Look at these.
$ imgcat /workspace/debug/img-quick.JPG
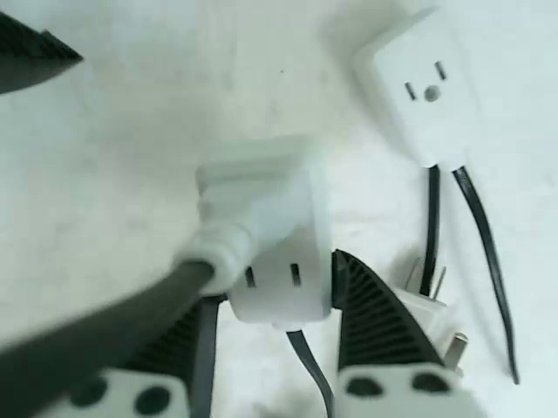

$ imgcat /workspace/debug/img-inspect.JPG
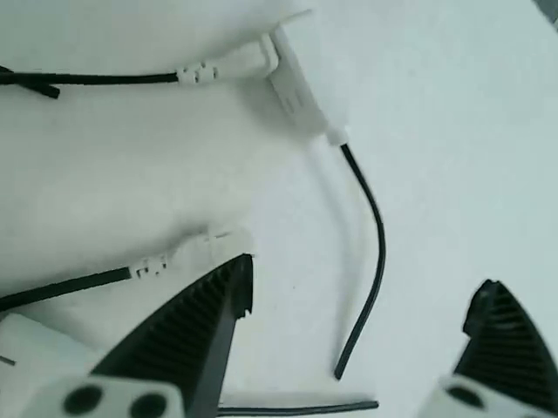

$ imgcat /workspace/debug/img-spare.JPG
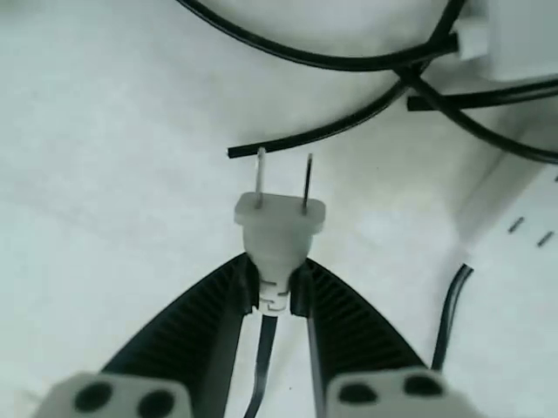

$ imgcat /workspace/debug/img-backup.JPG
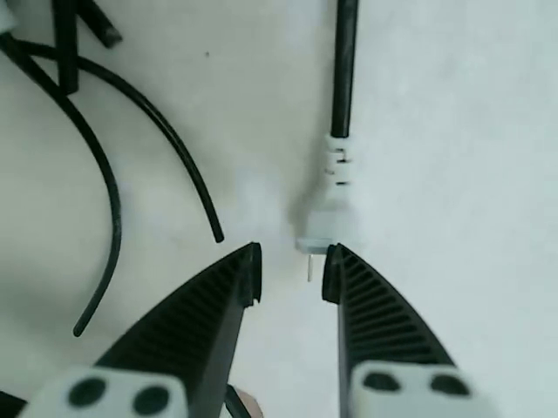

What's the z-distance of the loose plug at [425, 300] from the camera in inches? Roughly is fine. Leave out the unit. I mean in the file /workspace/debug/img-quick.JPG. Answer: 6
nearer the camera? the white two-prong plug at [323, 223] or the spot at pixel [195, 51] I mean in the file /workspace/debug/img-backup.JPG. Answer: spot at pixel [195, 51]
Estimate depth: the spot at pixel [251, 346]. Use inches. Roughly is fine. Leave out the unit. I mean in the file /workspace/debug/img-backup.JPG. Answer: 7
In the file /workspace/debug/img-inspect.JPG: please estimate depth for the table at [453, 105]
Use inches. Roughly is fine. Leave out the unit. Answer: 8
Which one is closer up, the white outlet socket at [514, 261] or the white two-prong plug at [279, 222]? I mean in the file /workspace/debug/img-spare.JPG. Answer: white two-prong plug
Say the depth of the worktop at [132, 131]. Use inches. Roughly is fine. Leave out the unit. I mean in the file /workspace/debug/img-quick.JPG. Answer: 6
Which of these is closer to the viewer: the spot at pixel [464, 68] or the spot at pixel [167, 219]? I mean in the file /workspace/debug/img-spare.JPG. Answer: spot at pixel [464, 68]
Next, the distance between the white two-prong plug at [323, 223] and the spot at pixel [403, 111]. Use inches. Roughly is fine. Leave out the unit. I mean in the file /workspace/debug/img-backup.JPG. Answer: 2
